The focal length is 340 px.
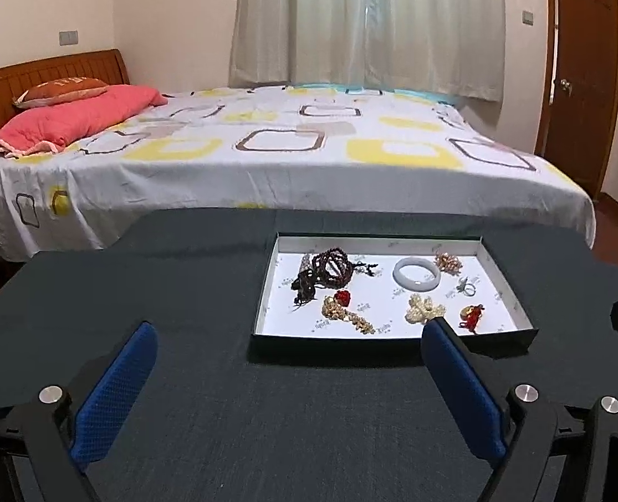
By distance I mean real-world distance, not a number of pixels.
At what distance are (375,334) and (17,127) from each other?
143.4cm

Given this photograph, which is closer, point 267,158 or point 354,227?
point 354,227

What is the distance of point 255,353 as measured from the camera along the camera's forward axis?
0.354 meters

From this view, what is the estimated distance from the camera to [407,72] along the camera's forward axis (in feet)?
5.581

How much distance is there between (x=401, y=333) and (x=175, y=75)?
7.105 feet

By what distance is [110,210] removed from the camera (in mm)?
725

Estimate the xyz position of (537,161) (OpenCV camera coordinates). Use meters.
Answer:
(0.652, -0.239, 0.785)

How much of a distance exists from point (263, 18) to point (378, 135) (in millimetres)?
1324

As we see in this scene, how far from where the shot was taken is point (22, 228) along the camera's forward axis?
775 mm

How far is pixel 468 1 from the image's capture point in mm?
1425

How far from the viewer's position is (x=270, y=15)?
160.7cm

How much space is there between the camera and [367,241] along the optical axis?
50.4cm

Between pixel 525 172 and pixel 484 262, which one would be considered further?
pixel 525 172

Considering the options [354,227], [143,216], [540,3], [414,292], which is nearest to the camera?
[414,292]

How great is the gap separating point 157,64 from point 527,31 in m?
2.436

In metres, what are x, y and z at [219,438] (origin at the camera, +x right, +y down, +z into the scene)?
(-0.078, 0.169, 0.266)

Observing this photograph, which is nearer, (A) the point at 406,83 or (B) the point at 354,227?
(B) the point at 354,227

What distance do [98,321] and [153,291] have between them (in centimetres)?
9.0

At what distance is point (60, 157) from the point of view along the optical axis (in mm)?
794

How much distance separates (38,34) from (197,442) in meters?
2.013

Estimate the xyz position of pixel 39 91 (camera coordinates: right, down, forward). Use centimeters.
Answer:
(-113.4, -65.8, 98.9)

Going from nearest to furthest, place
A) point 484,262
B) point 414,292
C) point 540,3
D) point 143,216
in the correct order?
point 414,292 → point 484,262 → point 143,216 → point 540,3

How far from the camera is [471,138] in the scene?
3.105ft
